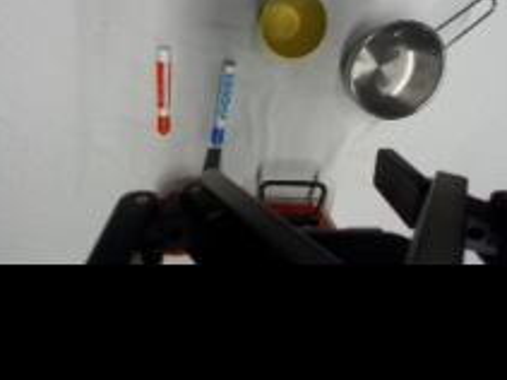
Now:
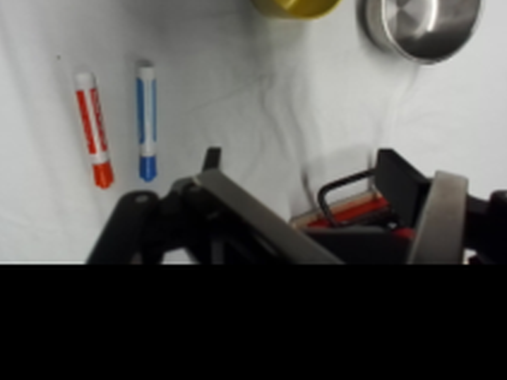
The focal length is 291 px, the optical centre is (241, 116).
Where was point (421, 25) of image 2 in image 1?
[390, 86]
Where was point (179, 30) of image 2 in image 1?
[197, 30]
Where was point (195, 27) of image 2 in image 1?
[210, 32]
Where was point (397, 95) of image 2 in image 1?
[354, 133]
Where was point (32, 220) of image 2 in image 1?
[55, 130]
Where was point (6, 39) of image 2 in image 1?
[75, 1]
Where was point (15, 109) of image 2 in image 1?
[67, 51]
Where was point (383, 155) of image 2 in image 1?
on the gripper
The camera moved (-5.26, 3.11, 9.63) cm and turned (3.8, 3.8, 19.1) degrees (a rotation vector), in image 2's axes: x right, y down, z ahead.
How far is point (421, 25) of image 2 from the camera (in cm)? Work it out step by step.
Match in image 1: (390, 86)
Lens distortion: small
Without the rotation = (390, 86) rotated by (-3.8, -3.8, -19.1) degrees = (351, 64)
Disparity in x = 351 − 421 = -70 px
Pixels from centre = 351 − 241 = 110 px
Depth = (focal length × move right − pixels from centre × move ahead) / disparity = (291 × (-5.26) − 110 × 9.63) / (-70) = (-1530.66 − 1059.3) / (-70) = -2589.96 / (-70) = 37.0 cm
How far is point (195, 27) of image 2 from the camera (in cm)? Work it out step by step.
Match in image 1: (210, 32)
Lens distortion: small
Without the rotation = (210, 32) rotated by (-3.8, -3.8, -19.1) degrees = (169, 69)
Disparity in y = 69 − 27 = 42 px
Pixels from centre = 69 − 116 = -47 px
Depth = (focal length × move down − pixels from centre × move ahead) / disparity = (291 × 3.11 − (-47) × 9.63) / 42 = (905.01 − (-452.61)) / 42 = 1357.62 / 42 = 32.3 cm
